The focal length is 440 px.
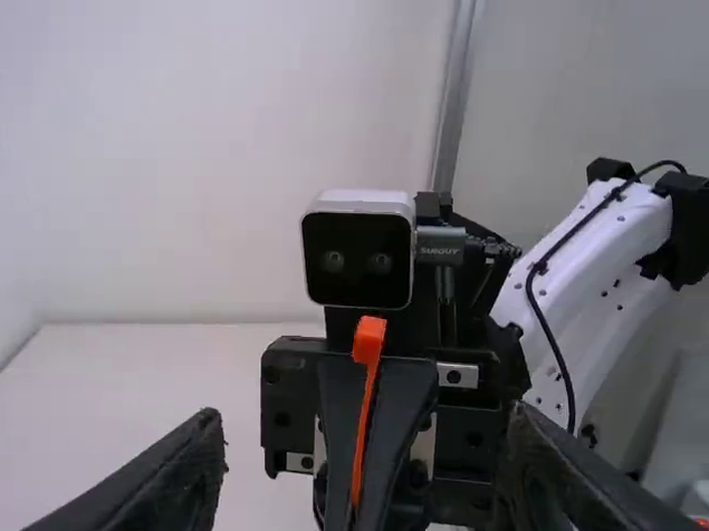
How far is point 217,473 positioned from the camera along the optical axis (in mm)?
91

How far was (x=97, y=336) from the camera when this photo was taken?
857mm

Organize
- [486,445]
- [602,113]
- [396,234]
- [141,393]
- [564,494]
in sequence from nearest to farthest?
[564,494] → [396,234] → [486,445] → [141,393] → [602,113]

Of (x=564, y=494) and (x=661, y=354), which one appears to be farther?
(x=661, y=354)

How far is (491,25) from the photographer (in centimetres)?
76.4

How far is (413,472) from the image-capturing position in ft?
0.516

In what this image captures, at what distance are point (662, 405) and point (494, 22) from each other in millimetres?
1223

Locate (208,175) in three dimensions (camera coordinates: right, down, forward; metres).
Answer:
(-0.274, -0.168, 0.823)

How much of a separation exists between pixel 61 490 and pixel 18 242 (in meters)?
0.492

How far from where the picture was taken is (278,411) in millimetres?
182

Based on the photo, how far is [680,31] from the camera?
810mm

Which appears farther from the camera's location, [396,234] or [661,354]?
[661,354]

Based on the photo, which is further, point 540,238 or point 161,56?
point 540,238

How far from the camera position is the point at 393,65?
79.8 cm

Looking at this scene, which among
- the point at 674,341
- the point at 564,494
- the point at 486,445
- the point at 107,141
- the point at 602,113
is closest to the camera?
the point at 564,494

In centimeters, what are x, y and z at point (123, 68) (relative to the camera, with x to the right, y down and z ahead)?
(-38.4, -32.8, 72.9)

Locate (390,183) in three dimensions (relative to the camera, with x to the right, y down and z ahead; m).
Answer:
(0.073, -0.166, 0.886)

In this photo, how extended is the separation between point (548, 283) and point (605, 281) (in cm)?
6.3

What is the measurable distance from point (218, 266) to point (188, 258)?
0.197ft

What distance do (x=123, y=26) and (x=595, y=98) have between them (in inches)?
33.68

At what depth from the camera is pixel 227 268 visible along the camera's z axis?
2.958 ft

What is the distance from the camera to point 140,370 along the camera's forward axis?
76.8 cm

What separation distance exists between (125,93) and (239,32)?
218 mm
